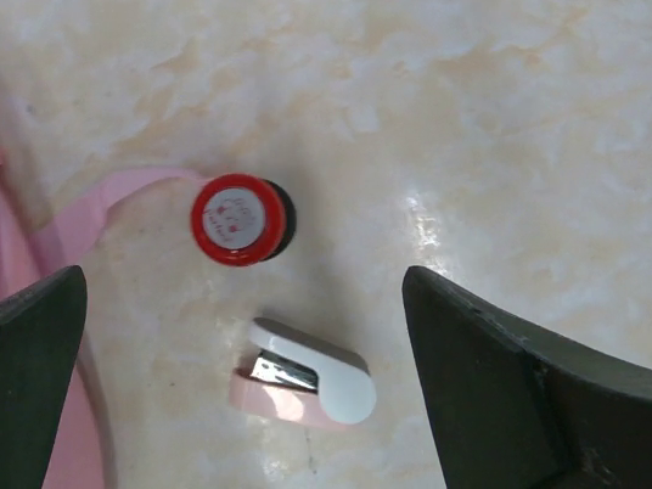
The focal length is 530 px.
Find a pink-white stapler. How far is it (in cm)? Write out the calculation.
Pixel: (304, 372)
Opposite edges: (253, 364), (372, 406)
Size in pixels = sqrt((372 - 253)**2 + (406 - 364)**2) = 126 px
Real size ~ 5.7 cm
Distance = focal length * real size / size in pixels = 530 * 5.7 / 126 = 24.0 cm
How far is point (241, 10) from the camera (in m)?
0.28
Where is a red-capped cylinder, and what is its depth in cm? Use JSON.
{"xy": [235, 219], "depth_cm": 19.5}
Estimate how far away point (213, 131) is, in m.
0.27
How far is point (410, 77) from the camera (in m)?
0.26
